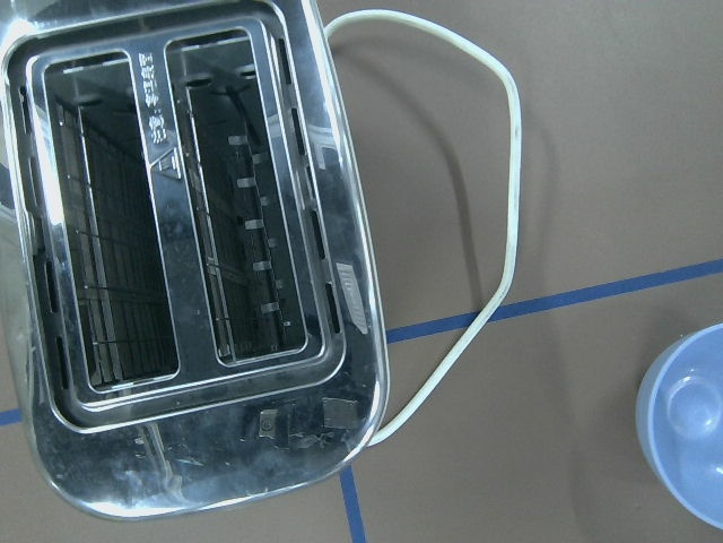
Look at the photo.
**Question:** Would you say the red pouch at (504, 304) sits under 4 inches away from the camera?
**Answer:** not in this picture

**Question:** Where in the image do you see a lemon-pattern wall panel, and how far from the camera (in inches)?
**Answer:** no lemon-pattern wall panel in view

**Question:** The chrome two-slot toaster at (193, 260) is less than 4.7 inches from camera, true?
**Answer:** nope

